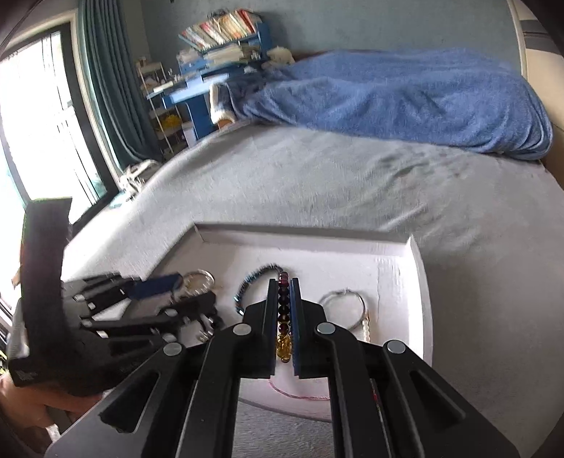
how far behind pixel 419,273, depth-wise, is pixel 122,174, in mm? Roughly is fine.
around 1304 mm
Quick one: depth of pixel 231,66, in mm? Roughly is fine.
around 959 mm
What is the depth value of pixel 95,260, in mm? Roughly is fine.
around 326 mm
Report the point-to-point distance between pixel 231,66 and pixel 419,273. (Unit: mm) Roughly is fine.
around 1281 mm
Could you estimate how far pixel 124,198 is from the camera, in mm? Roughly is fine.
around 1370 mm
